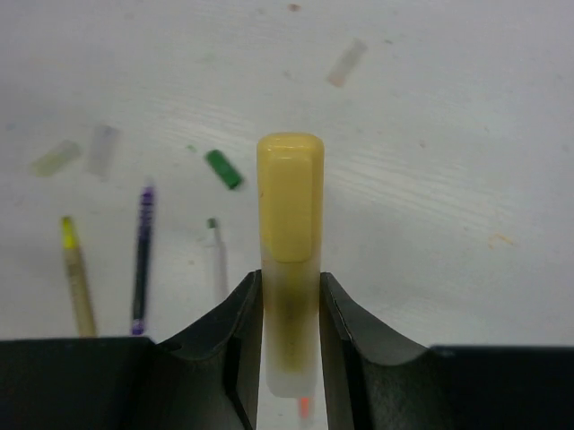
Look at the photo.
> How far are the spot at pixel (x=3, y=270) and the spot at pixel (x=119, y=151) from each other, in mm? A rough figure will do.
Best guess: 145 millimetres.
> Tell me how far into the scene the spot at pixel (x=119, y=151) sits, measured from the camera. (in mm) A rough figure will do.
266 millimetres from the camera.
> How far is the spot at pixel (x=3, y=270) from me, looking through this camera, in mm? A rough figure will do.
I'd say 288 millimetres.
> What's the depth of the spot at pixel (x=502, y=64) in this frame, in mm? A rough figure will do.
I'd say 224 millimetres.
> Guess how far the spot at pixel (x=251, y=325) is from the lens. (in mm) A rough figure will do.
Its depth is about 94 millimetres.
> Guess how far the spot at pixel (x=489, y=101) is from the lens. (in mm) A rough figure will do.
I'd say 226 millimetres.
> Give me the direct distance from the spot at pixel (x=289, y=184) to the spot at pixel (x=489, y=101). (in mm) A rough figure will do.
Approximately 181 millimetres.
